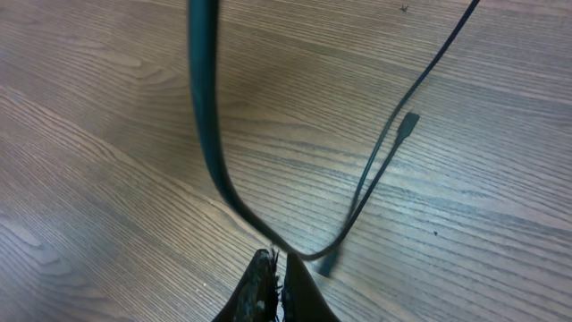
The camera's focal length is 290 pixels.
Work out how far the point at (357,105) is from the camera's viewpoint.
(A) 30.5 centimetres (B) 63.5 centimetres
(A) 30.5 centimetres
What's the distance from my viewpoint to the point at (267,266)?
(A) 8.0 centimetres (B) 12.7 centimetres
(A) 8.0 centimetres
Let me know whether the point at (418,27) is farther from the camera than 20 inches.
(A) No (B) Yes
(A) No
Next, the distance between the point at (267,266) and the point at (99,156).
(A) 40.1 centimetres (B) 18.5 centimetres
(A) 40.1 centimetres
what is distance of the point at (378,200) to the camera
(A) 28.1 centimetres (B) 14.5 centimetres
(A) 28.1 centimetres
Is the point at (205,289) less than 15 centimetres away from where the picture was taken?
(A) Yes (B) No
(B) No
